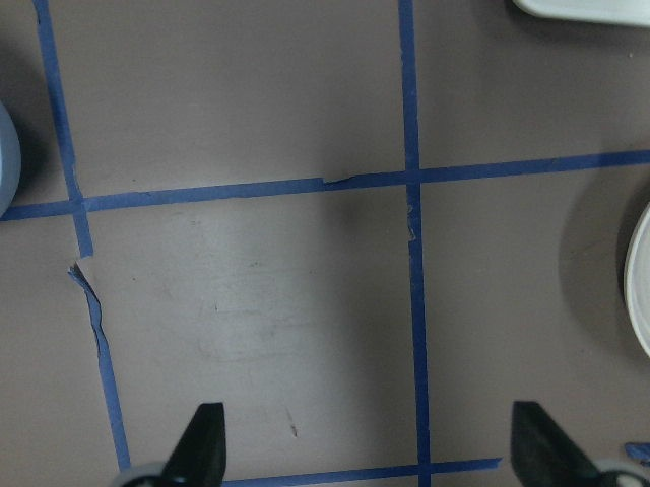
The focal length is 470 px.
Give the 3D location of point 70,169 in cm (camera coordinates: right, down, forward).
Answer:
(-18.1, -5.3, 33.1)

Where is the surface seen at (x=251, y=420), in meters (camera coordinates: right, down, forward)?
(-0.060, 0.138, 0.372)

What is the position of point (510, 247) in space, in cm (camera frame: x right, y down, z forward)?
(13.5, 0.1, 34.8)

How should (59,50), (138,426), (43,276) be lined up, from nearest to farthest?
(59,50)
(43,276)
(138,426)

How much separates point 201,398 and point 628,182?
357 mm

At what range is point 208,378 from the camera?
364 millimetres

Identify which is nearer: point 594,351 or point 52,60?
point 52,60

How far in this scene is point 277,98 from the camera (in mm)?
324

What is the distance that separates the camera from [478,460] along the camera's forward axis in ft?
1.257

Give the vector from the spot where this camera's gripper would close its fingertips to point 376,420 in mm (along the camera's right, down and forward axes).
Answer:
(26, 82, 214)

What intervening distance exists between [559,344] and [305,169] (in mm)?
236

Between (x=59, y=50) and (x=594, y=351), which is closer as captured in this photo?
(x=59, y=50)

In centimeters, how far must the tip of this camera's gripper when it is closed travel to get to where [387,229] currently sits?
19.8

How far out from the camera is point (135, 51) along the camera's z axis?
31.6 centimetres

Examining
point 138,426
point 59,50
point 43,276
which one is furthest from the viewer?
point 138,426

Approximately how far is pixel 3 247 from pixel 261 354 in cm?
20.3

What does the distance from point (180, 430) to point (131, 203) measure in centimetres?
18.2

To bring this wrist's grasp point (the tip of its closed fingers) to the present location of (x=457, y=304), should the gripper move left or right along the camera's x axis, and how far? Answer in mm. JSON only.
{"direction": "right", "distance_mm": 86}

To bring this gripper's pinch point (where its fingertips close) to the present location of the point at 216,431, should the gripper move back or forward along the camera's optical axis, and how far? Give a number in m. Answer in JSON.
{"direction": "back", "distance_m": 0.025}

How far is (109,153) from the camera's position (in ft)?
1.080

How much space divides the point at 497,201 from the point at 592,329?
128mm

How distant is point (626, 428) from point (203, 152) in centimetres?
39.5

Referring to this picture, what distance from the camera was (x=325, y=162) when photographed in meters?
0.333

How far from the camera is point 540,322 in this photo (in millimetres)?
360

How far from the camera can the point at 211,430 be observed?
0.130 metres

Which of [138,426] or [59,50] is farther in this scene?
[138,426]

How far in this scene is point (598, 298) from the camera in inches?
14.04
